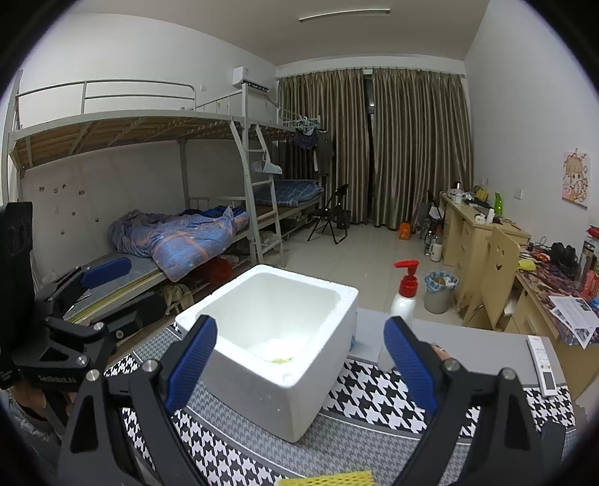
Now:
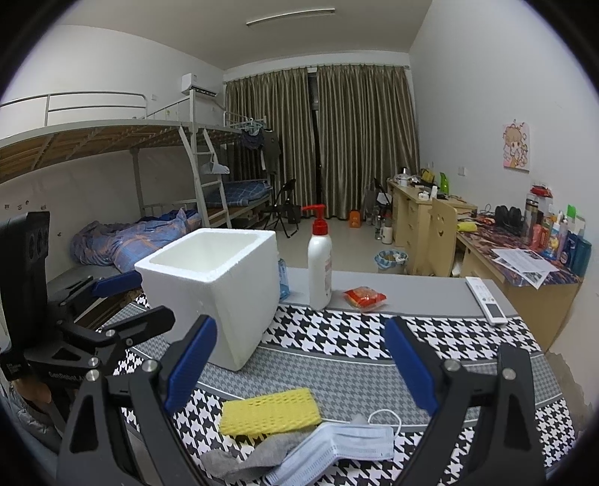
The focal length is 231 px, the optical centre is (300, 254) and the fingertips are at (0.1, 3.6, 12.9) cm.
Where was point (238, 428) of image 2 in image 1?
out of view
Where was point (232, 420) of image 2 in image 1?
out of view
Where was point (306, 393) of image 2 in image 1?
[368, 475]
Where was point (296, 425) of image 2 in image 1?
out of view
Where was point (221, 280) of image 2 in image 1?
[300, 382]
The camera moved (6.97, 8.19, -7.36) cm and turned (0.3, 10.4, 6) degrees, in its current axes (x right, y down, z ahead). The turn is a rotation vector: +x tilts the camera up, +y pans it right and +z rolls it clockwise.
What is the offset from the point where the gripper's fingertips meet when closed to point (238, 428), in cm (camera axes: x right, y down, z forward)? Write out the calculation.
In image 1: out of view, so can't triangulate
Estimated depth ≈ 18.8 cm
Right of the camera ≈ -6.6 cm
Down from the camera ≈ 18.6 cm
Offset = (right, down, depth) - fingertips = (-6.6, 18.6, 18.8) - (0.1, 3.6, 12.9) = (-6.7, 15.0, 5.9) cm
Is that point where the fingertips would close? no
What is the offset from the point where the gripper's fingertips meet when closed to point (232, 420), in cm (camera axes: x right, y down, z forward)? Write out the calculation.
In image 1: out of view, so can't triangulate
Estimated depth ≈ 20.1 cm
Right of the camera ≈ -7.6 cm
Down from the camera ≈ 18.7 cm
Offset = (right, down, depth) - fingertips = (-7.6, 18.7, 20.1) - (0.1, 3.6, 12.9) = (-7.7, 15.1, 7.2) cm
Is that point where the fingertips would close? no
